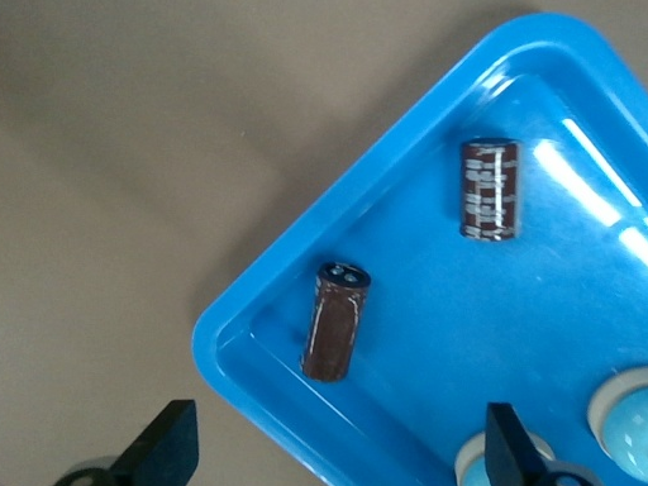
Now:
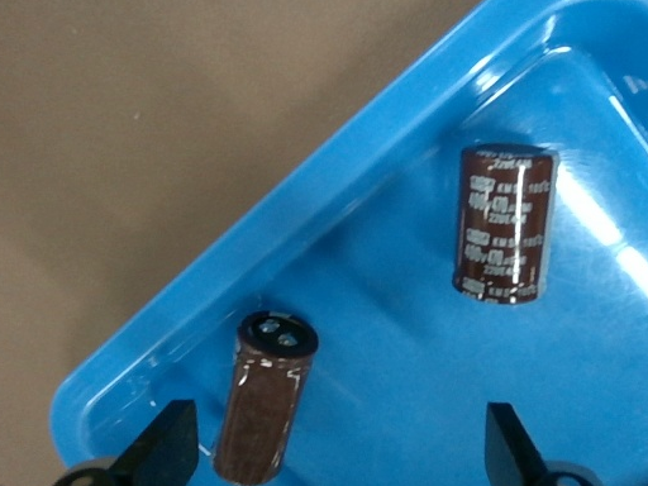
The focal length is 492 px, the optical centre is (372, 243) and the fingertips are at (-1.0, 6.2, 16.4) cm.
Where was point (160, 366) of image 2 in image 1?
[259, 306]
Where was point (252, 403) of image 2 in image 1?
[329, 321]
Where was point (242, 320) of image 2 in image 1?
[319, 267]
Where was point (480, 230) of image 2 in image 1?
[474, 194]
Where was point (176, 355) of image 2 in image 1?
[270, 298]
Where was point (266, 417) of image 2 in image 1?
[338, 331]
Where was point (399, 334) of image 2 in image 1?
[426, 273]
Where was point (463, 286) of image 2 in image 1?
[466, 232]
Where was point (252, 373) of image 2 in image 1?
[329, 299]
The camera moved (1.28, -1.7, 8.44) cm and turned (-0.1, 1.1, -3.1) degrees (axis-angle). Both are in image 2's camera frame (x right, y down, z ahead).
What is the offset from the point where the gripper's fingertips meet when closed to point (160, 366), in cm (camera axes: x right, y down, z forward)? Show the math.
In image 1: (259, 306)
Lens distortion: small
Corrected for the turn = (259, 306) rotated by (0.1, -1.1, 3.1) degrees = (246, 299)
Shift in x = 246 - 160 = 86 px
Pixels from centre = 246 - 372 = -126 px
Depth = (focal length * move right - pixels from centre * move ahead) / shift = (492 * 1.28 - (-126) * 8.44) / 86 = (629.76 - (-1063.44)) / 86 = 1693.2 / 86 = 19.7 cm
Right of the camera = (x - centre x) * depth / focal length = (160 - 372) * 19.7 / 492 = -8.5 cm
Down from the camera = (y - centre y) * depth / focal length = (366 - 243) * 19.7 / 492 = 4.9 cm
Offset = (right, down, depth) - fingertips = (-8.5, 4.9, 19.7) - (-1.0, 6.2, 16.4) = (-7.5, -1.3, 3.3) cm
If I closed now, would that point be between the fingertips? no
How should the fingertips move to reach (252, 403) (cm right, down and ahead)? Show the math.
In image 1: (329, 321)
Lens distortion: small
Corrected for the turn = (329, 321) rotated by (0.1, -1.1, 3.1) degrees = (315, 318)
Shift in y = 318 - 403 = -85 px
Pixels from centre = 318 - 243 = 75 px
Depth = (focal length * move down - pixels from centre * move ahead) / shift = (492 * (-1.7) - 75 * 8.44) / (-85) = (-836.4 - 633) / (-85) = -1469.4 / (-85) = 17.3 cm
Right of the camera = (x - centre x) * depth / focal length = (252 - 372) * 17.3 / 492 = -4.2 cm
Down from the camera = (y - centre y) * depth / focal length = (403 - 243) * 17.3 / 492 = 5.6 cm
Offset = (right, down, depth) - fingertips = (-4.2, 5.6, 17.3) - (-1.0, 6.2, 16.4) = (-3.2, -0.6, 0.9) cm
If I closed now, would that point be between the fingertips? maybe
